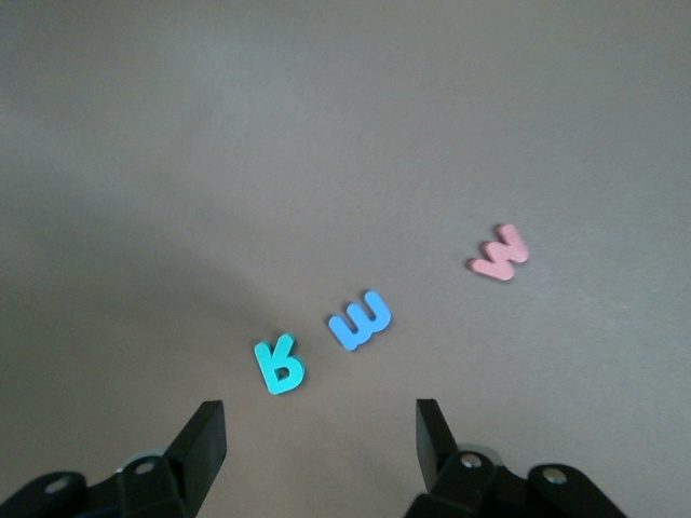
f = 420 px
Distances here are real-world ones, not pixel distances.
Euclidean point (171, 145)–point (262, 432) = 19.9 cm
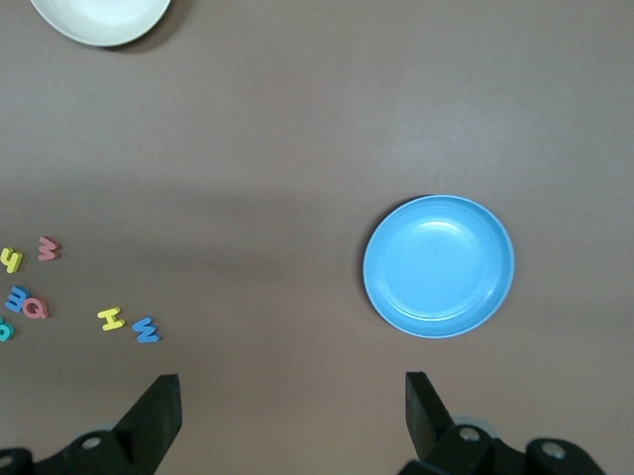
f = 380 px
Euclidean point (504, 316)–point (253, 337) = 36.3 cm
